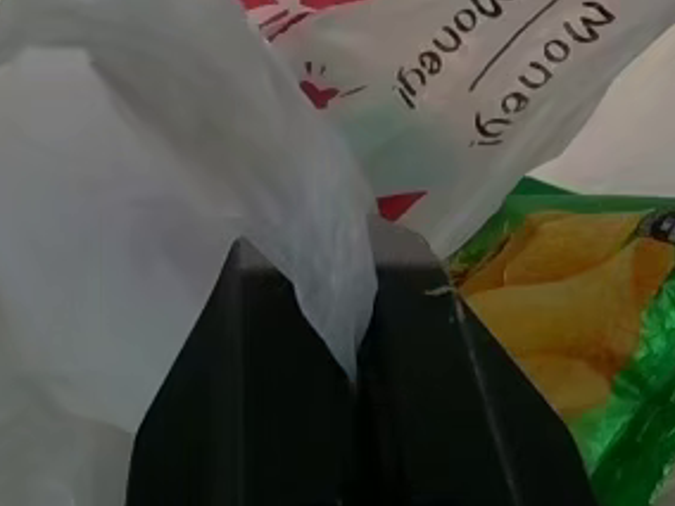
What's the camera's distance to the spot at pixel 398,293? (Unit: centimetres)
about 7.5 centimetres

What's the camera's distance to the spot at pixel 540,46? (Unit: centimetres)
about 15.9 centimetres

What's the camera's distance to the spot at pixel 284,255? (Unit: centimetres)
about 7.8 centimetres

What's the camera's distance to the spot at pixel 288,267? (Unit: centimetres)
about 7.7 centimetres

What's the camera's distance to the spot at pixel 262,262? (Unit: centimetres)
about 7.8 centimetres

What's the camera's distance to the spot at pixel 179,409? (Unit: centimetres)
about 6.7 centimetres

